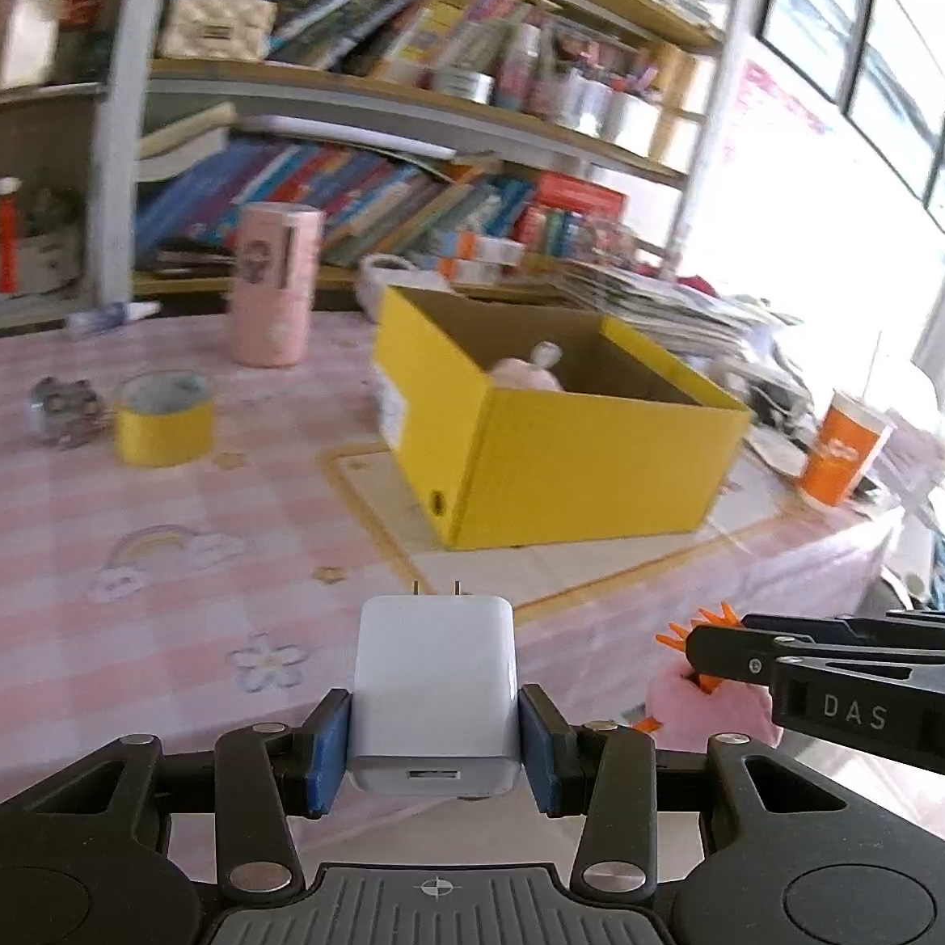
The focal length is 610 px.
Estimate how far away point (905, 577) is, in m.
1.127
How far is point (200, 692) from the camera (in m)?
0.270
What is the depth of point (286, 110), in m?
0.665
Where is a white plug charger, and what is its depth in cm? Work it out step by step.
Position in the image: (436, 693)
Endpoints: (352, 696), (517, 696)
Size in the image = 517 - 352 = 165 px
Actual size ≈ 3.8 cm
Distance = focal length × actual size / size in the image = 610 × 3.8 / 165 = 14.0 cm
